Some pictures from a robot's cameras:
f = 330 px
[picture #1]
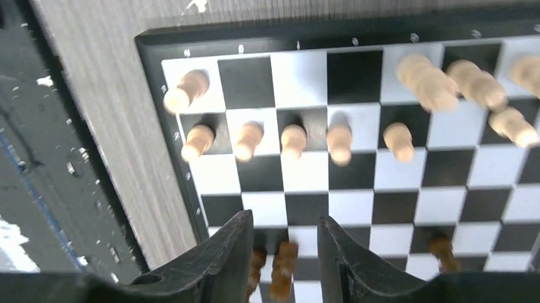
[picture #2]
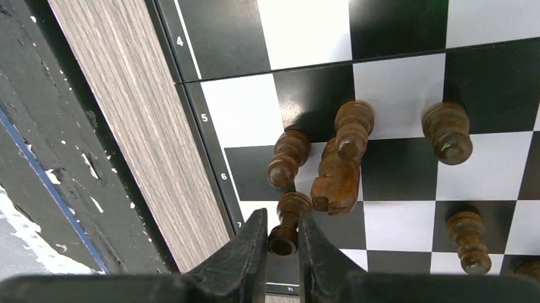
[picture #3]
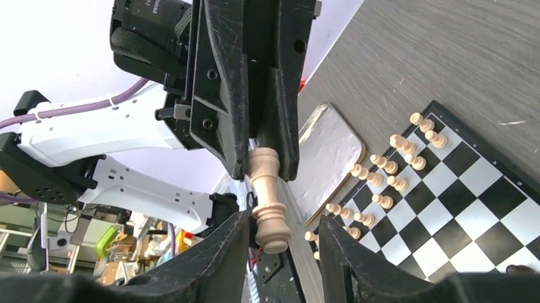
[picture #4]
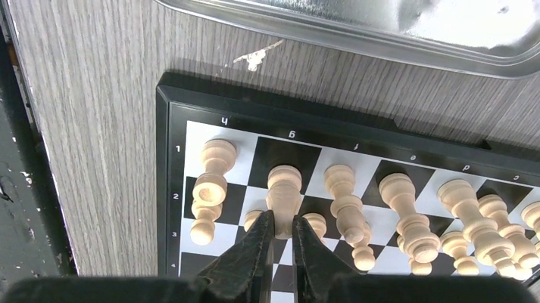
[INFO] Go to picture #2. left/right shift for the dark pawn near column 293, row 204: Right 0.2 inches.
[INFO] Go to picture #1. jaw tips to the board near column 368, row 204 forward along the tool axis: 2.2 inches.
